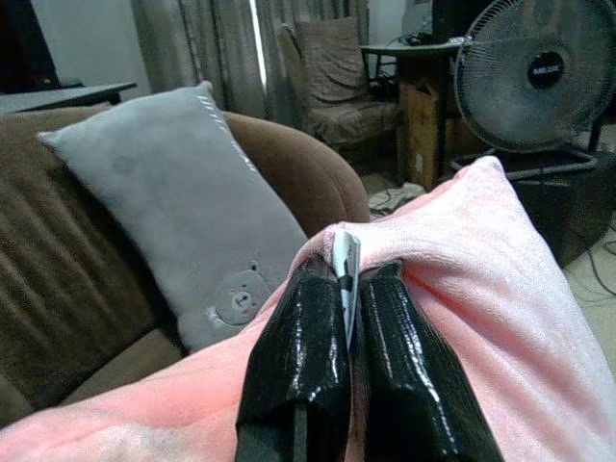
viewer distance to the white tag at (346, 265) ... 8.7 centimetres
extra camera distance the spot at pixel (251, 302) compared to the spot at pixel (281, 317) ... 48.1 centimetres
farther one between the spot at pixel (402, 295) and the spot at pixel (307, 195) ... the spot at pixel (307, 195)
